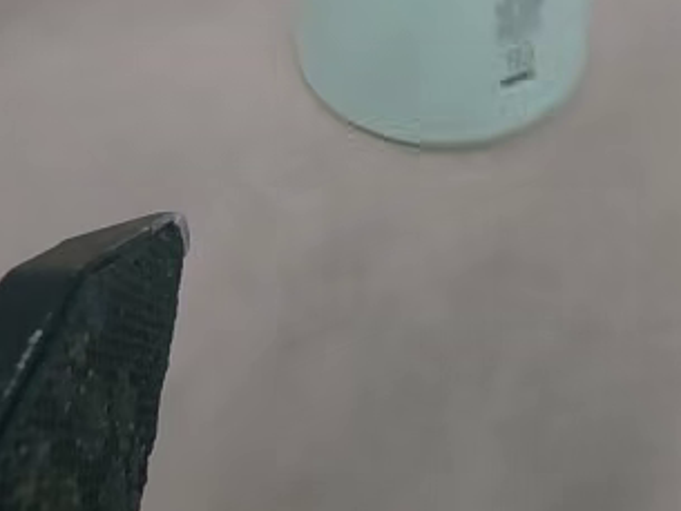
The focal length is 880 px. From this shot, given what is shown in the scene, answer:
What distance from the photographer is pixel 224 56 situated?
24.2 centimetres

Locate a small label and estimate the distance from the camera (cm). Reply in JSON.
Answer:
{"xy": [514, 7], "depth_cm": 19.3}

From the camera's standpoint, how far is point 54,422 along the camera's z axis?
0.07m

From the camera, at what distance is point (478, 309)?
0.642 feet

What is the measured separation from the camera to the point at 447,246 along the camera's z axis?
0.20 metres

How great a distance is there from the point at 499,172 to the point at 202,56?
0.290 feet

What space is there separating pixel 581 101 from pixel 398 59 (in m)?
0.05

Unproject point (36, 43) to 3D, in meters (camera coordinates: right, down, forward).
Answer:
(-0.084, -0.059, 0.249)

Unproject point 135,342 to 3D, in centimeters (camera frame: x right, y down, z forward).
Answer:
(-1.9, 0.8, 8.7)

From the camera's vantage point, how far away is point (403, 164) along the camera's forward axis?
8.60 inches

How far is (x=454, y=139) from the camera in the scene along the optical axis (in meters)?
0.22

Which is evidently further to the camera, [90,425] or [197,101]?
[197,101]

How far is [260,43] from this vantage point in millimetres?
243

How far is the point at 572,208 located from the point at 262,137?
80mm

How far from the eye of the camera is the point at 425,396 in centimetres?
18.6

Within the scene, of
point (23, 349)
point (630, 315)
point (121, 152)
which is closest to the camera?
point (23, 349)

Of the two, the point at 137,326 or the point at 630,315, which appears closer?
the point at 137,326

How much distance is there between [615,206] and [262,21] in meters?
0.11
